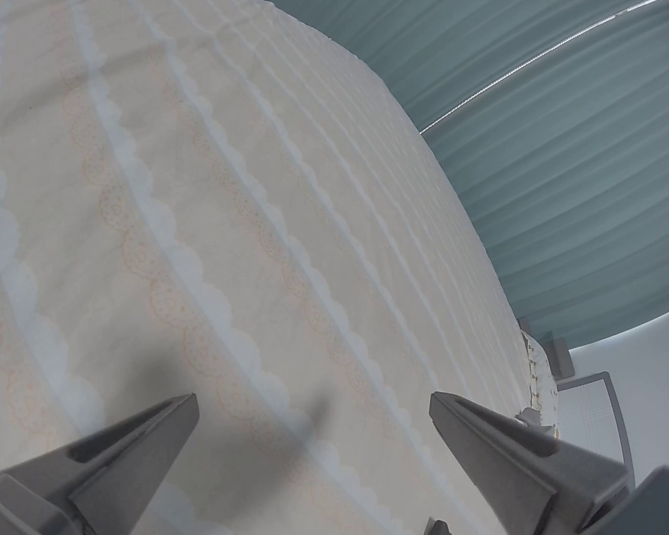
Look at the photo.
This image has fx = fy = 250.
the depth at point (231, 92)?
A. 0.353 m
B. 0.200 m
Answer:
B.
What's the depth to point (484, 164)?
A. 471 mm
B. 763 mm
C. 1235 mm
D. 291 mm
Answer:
C.
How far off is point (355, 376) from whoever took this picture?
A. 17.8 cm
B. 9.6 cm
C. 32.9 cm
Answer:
A.
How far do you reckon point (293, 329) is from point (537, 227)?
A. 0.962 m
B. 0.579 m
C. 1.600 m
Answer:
C.
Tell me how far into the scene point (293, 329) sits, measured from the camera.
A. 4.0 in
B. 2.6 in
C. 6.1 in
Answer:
C.
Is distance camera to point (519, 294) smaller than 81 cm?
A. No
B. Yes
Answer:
A.
